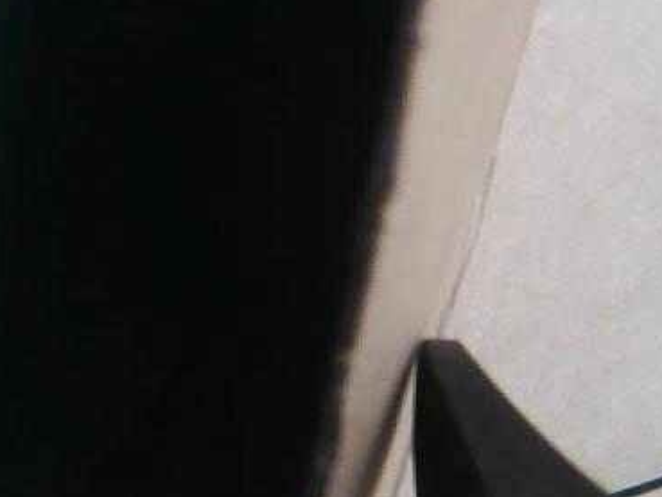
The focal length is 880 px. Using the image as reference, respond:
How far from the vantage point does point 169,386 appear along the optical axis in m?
0.105

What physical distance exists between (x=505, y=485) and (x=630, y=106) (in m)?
0.142

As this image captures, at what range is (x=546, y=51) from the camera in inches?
6.98

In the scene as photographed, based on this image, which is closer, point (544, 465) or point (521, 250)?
point (544, 465)

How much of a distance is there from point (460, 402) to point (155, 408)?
34 millimetres

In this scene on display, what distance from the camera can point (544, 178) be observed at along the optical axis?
0.627 feet

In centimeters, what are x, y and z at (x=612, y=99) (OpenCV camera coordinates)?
(6.3, -3.3, 19.8)

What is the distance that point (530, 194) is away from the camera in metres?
0.190

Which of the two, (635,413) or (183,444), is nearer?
(183,444)

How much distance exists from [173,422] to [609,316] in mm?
159

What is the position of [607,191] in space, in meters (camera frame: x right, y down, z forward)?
(0.065, -0.014, 0.209)

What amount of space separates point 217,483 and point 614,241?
0.146 m

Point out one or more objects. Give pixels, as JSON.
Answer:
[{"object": "board", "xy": [451, 87]}]

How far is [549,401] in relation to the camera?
0.227 meters

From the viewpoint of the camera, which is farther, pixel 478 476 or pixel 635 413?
pixel 635 413

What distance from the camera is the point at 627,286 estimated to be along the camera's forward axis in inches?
9.00

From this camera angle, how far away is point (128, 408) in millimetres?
141

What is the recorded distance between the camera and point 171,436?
93 mm
